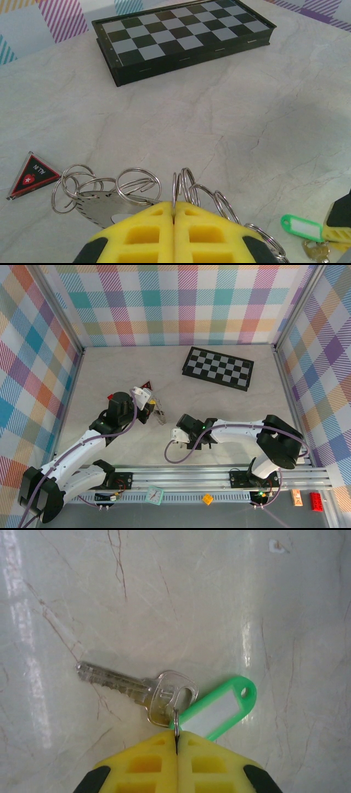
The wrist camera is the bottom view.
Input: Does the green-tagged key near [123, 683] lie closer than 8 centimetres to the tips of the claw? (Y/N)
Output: Y
